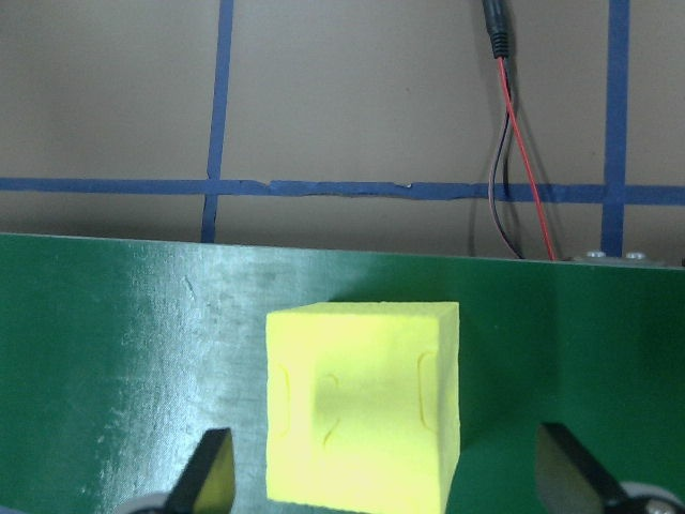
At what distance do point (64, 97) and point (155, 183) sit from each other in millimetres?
107

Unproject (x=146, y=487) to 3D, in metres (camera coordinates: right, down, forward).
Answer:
(-0.097, 0.112, 0.239)

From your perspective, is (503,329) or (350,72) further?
(350,72)

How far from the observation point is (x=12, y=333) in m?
0.27

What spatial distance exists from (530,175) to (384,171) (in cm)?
8.1

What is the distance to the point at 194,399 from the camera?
23.6cm

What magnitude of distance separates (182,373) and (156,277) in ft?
0.16

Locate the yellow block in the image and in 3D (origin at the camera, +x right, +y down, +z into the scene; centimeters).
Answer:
(364, 403), at (0.6, 4.6, 15.5)

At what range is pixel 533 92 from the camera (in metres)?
0.27

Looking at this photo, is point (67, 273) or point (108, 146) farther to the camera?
point (108, 146)

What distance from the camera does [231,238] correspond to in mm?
318

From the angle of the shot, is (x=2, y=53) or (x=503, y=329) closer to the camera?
(x=503, y=329)

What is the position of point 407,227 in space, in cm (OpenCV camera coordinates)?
(3.5, -1.7, 28.6)

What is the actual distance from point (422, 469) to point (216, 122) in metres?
0.26

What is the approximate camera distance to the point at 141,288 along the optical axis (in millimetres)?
248

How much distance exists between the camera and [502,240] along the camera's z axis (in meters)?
0.27

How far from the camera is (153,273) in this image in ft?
0.81

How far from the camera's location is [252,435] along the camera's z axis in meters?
0.23
